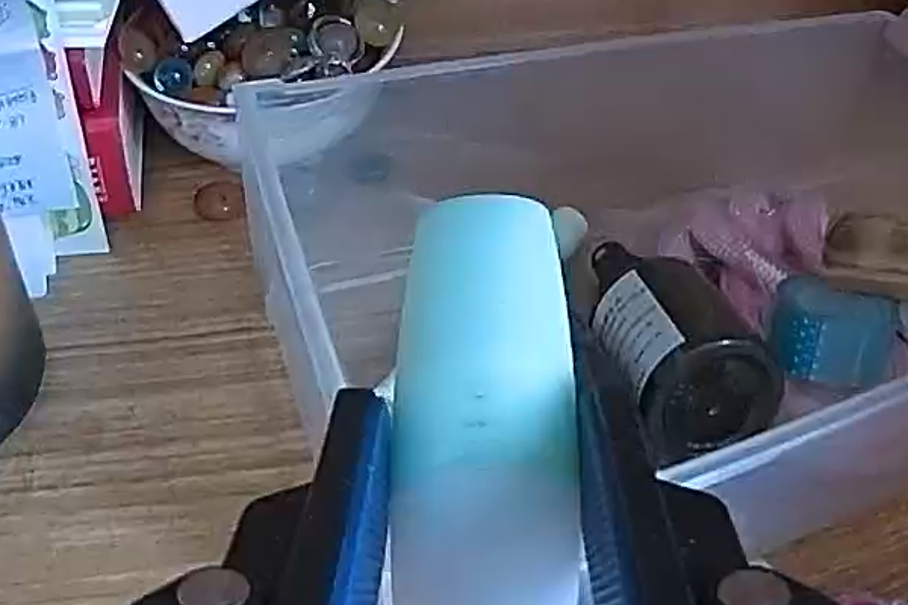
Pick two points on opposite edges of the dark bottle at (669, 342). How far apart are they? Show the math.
Physical size ≈ 3.4 cm
Opposite edges: (620, 366), (735, 312)
Apparent size = √((735 - 620)² + (366 - 312)²) = 127 px
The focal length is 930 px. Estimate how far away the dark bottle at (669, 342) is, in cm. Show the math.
Depth = focal length · physical size / apparent size = 930 · 3.4 / 127 = 24.9 cm
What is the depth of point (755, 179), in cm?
37.4
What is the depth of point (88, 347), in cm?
28.5
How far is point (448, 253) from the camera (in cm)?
13.0
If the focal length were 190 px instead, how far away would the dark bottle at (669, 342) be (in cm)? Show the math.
Depth = focal length · physical size / apparent size = 190 · 3.4 / 127 = 5.1 cm
